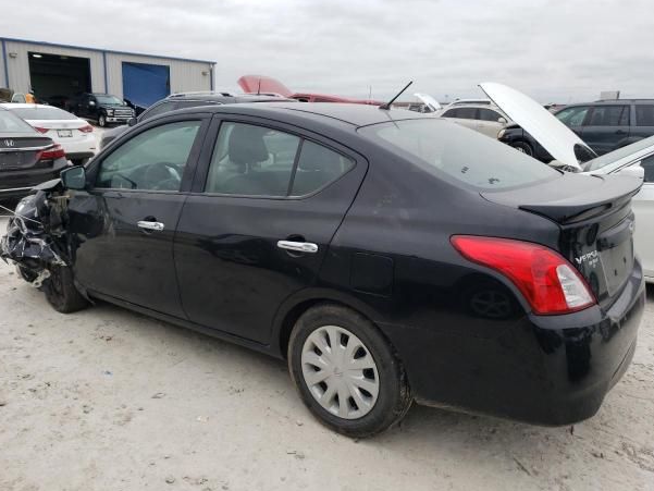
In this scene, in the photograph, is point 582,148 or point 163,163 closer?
point 163,163

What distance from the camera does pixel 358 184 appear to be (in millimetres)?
2600

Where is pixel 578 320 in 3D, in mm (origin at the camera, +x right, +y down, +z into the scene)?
(972, 290, 2172)

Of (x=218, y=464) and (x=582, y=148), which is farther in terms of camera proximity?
(x=582, y=148)

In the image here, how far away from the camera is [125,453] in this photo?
263cm

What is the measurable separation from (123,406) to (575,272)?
92.7 inches

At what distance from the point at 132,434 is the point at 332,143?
1747 millimetres

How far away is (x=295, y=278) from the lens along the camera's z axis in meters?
2.70

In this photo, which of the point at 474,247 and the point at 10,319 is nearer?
the point at 474,247

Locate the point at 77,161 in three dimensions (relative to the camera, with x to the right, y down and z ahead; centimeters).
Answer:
(-522, -175, 1170)

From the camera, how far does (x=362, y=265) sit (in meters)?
2.47

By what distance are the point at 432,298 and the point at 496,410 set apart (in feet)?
1.76

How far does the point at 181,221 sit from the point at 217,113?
0.66m

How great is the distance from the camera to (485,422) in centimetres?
294

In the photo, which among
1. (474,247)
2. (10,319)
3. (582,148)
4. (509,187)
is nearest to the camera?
(474,247)

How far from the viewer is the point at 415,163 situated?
254cm

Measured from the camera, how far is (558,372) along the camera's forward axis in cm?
216

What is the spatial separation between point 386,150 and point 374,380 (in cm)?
106

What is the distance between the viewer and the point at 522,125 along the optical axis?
4.05 meters

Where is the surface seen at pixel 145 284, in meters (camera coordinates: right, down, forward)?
(-1.13, 0.24, 3.49)

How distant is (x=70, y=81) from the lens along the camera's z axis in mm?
41474

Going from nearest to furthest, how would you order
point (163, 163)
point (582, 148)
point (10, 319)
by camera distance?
1. point (163, 163)
2. point (10, 319)
3. point (582, 148)

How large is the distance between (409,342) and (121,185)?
2.26 m
